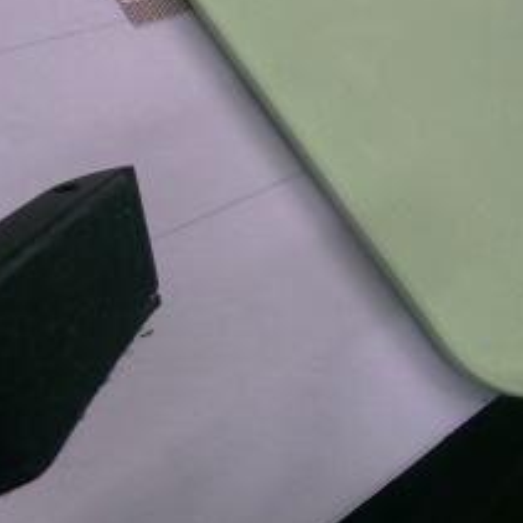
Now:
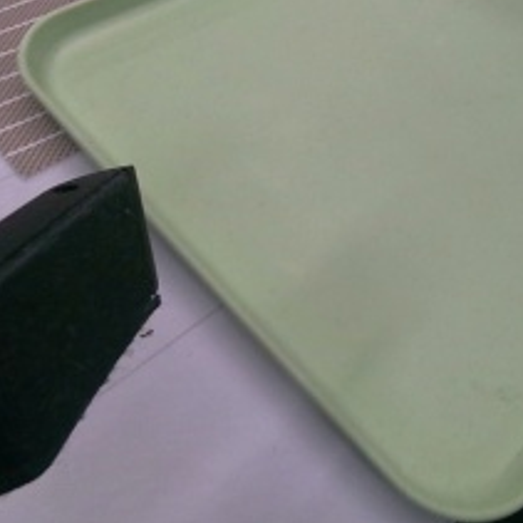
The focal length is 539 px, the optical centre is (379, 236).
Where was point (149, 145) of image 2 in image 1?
[253, 17]
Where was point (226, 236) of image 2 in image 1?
[316, 111]
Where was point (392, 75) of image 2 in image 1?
[485, 0]
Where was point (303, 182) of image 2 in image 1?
[392, 78]
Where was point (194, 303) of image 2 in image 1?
[279, 164]
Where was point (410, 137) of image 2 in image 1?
[495, 59]
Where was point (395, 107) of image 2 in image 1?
[484, 30]
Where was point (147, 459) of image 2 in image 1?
[225, 287]
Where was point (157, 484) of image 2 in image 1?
[232, 310]
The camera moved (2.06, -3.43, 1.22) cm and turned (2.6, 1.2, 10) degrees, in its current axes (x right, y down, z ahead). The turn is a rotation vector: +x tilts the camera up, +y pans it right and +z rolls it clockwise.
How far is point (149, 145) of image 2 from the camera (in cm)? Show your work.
In image 1: (253, 17)
Lens distortion: small
Without the rotation = (253, 17) rotated by (-2.6, -1.2, -10) degrees = (210, 69)
Parallax in y = 69 - 145 = -76 px
Pixels from centre = 69 - 236 = -167 px
Depth = (focal length · move down - pixels from centre · move ahead) / parallax = (539 · (-3.43) - (-167) · 1.22) / (-76) = (-1848.77 - (-203.74)) / (-76) = -1645.03 / (-76) = 21.6 cm
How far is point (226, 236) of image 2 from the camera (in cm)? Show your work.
In image 1: (316, 111)
Lens distortion: small
Without the rotation = (316, 111) rotated by (-2.6, -1.2, -10) degrees = (287, 150)
Parallax in y = 150 - 236 = -86 px
Pixels from centre = 150 - 236 = -86 px
Depth = (focal length · move down - pixels from centre · move ahead) / parallax = (539 · (-3.43) - (-86) · 1.22) / (-86) = (-1848.77 - (-104.92)) / (-86) = -1743.85 / (-86) = 20.3 cm
